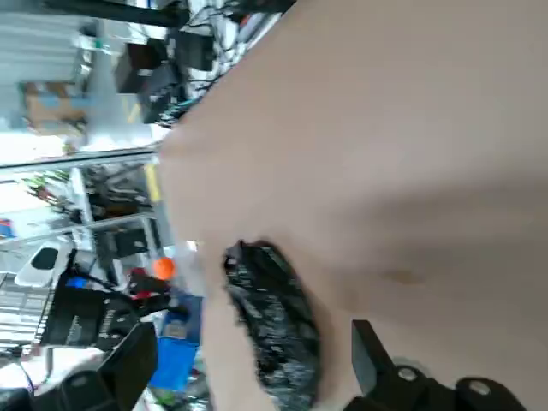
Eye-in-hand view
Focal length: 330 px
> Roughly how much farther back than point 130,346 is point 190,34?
73.5 cm
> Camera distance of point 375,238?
52.6 cm
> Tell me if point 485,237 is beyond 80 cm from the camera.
No
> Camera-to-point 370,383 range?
11.0 cm
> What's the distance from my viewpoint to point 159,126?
122.7 cm
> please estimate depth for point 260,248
75.7 cm
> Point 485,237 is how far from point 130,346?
41.0 cm
